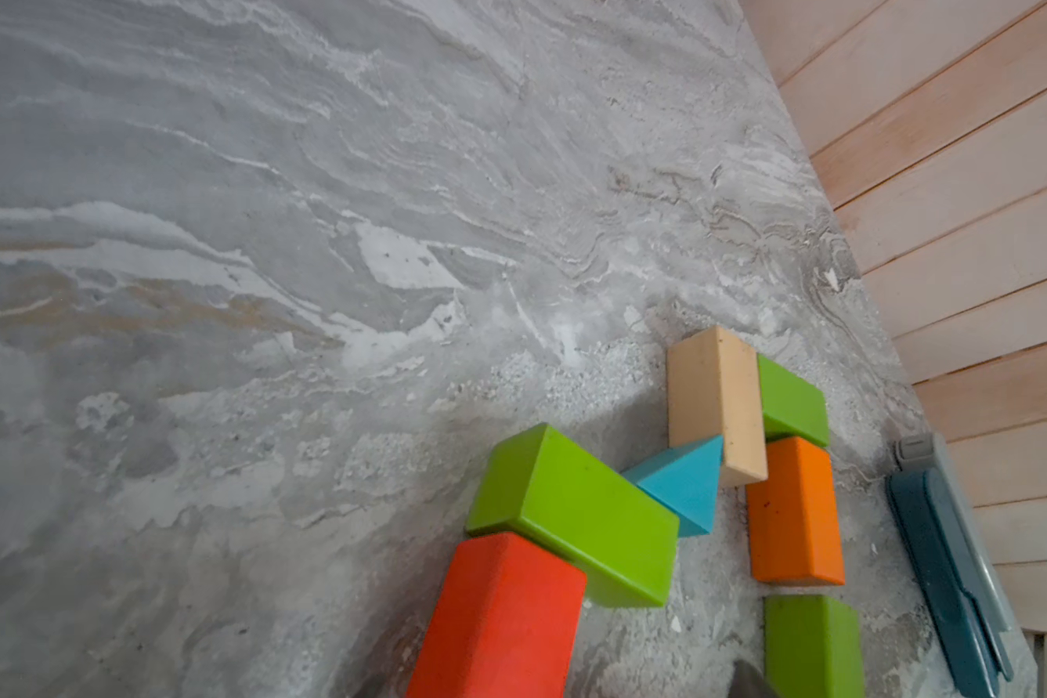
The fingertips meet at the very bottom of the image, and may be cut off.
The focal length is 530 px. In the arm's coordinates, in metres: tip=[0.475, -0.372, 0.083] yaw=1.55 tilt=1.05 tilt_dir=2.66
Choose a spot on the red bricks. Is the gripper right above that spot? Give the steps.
Red bricks: pixel (491, 672)
Where the gripper would land: (476, 678)
Error right in the picture ≈ 0.004 m
Error up in the picture ≈ 0.001 m
Picture right, in the arm's axes = (cos(yaw), sin(yaw)) = (cos(1.55), sin(1.55)) = (0.021, 1.000)
Picture up, in the arm's axes = (-sin(yaw), cos(yaw)) = (-1.000, 0.021)
Move = error right * picture right + error up * picture up = 0.004 * (0.021, 1.000) + 0.001 * (-1.000, 0.021) = (-0.001, 0.004) m
New position = tip + move = (0.475, -0.372) + (-0.001, 0.004) = (0.474, -0.368) m
Length of the move = sqrt((-0.001)^2 + 0.004^2) = 0.004 m
Lined up (within 0.02 m)? 0.004 < 0.02, so yes
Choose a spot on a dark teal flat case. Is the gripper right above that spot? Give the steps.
Dark teal flat case: pixel (944, 564)
Where the gripper would land: (476, 678)
Error right in the picture ≈ 0.350 m
Error up in the picture ≈ 0.049 m
Picture right, in the arm's axes = (cos(yaw), sin(yaw)) = (cos(1.55), sin(1.55)) = (0.021, 1.000)
Picture up, in the arm's axes = (-sin(yaw), cos(yaw)) = (-1.000, 0.021)
Move = error right * picture right + error up * picture up = 0.350 * (0.021, 1.000) + 0.049 * (-1.000, 0.021) = (-0.042, 0.351) m
New position = tip + move = (0.475, -0.372) + (-0.042, 0.351) = (0.433, -0.021) m
Length of the move = sqrt((-0.042)^2 + 0.351^2) = 0.354 m
Lined up (within 0.02 m)? 0.354 >= 0.02, so no
